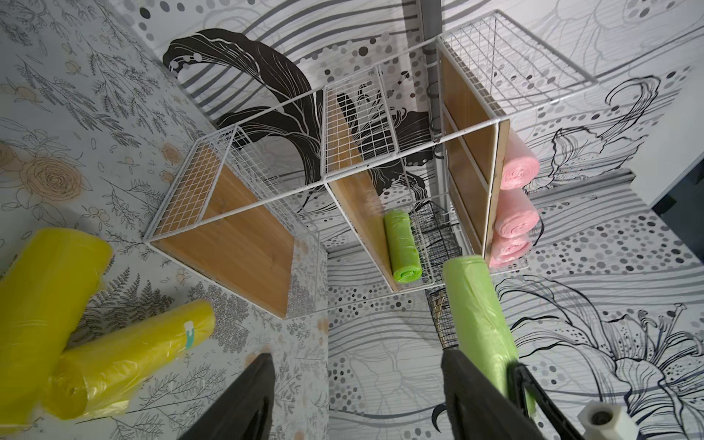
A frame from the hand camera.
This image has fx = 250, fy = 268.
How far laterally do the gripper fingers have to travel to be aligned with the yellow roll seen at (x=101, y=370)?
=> Left: 20.8 centimeters
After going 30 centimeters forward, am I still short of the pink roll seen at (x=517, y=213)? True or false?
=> False
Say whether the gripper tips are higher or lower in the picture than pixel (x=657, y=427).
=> Higher
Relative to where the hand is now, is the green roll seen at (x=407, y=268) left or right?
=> Right
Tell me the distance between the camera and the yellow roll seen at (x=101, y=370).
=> 20.2 centimeters
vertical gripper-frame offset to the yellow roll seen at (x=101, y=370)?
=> Down: 10.4 centimeters
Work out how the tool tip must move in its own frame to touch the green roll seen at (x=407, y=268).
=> Right: 8.7 centimeters, down: 17.0 centimeters, forward: 28.1 centimeters
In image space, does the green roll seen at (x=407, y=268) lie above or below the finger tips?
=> Above
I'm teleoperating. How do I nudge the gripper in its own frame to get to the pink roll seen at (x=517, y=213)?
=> Right: 19.9 centimeters, down: 4.2 centimeters, forward: 21.5 centimeters
